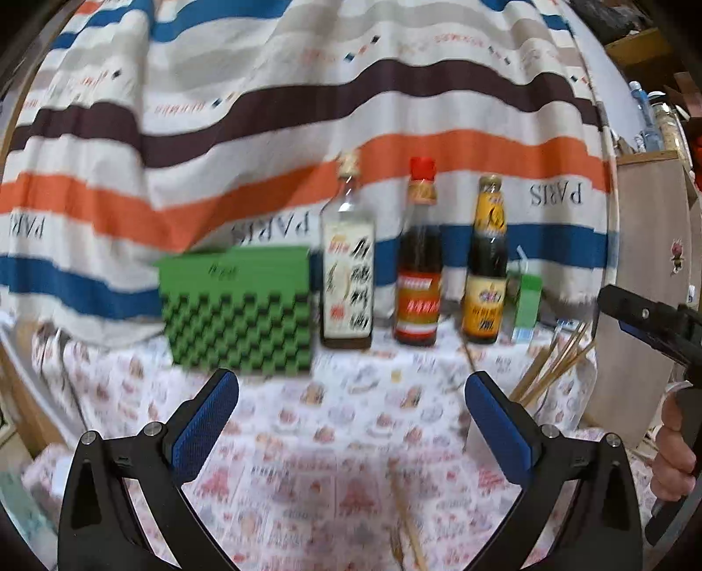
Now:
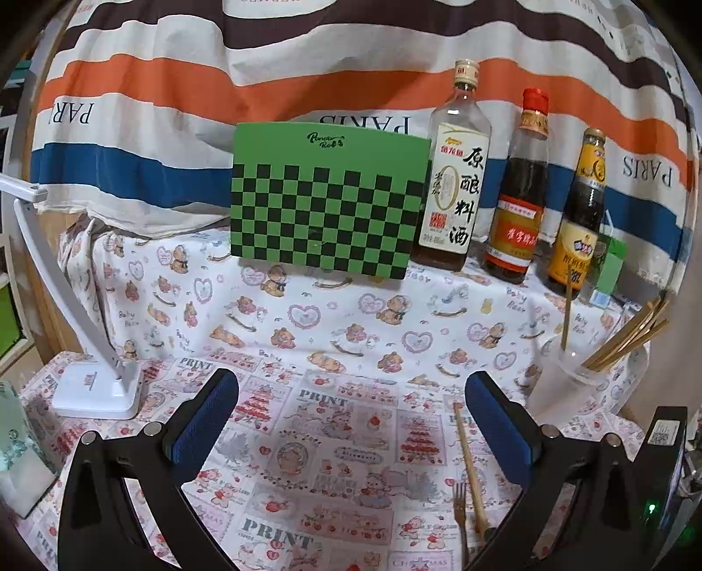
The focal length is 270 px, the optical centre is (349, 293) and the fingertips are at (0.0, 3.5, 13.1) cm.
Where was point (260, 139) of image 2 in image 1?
[177, 273]
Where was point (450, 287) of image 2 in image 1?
[357, 369]
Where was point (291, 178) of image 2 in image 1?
[204, 303]
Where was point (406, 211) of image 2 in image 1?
[298, 317]
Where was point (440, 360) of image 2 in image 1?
[368, 426]
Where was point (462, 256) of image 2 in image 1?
[366, 338]
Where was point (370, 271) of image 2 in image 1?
[281, 370]
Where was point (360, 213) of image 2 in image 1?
[262, 325]
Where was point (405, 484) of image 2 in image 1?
[344, 534]
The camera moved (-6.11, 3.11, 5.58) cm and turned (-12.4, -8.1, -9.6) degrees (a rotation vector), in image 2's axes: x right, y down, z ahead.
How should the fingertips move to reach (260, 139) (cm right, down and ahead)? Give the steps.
Same point in image 1: (177, 273)
Lens distortion: too large to triangulate
Depth by eye ≈ 20.1 cm
Right of the camera ≈ -7.8 cm
Down from the camera ≈ -13.5 cm
From the fingertips = (right, down, depth) - fingertips = (-7.8, -13.5, 20.1) - (0.0, 3.5, 13.1) = (-7.8, -17.0, 7.0) cm
Between the fingers? no
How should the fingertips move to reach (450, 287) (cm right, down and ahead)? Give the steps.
Same point in image 1: (357, 369)
Lens distortion: too large to triangulate
Depth by eye ≈ 27.4 cm
Right of the camera ≈ 10.8 cm
Down from the camera ≈ -0.6 cm
From the fingertips = (right, down, depth) - fingertips = (10.8, -0.6, 27.4) - (0.0, 3.5, 13.1) = (10.8, -4.1, 14.3) cm
Between the fingers? no
